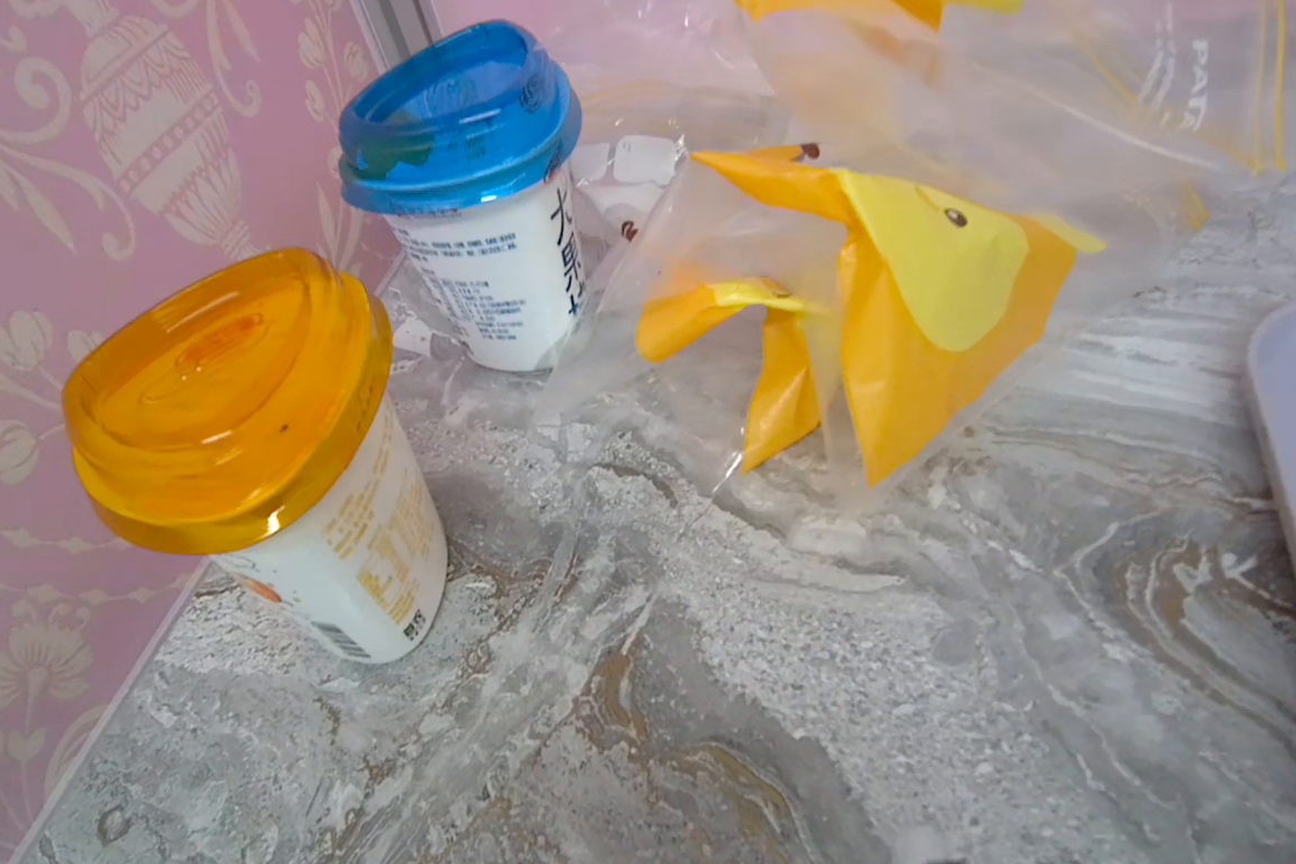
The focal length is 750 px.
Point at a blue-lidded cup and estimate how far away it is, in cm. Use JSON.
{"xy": [464, 130], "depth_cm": 25.7}
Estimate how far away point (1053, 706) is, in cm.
19.7
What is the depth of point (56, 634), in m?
0.331
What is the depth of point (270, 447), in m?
0.185
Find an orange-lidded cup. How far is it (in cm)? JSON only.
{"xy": [233, 427], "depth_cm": 18.1}
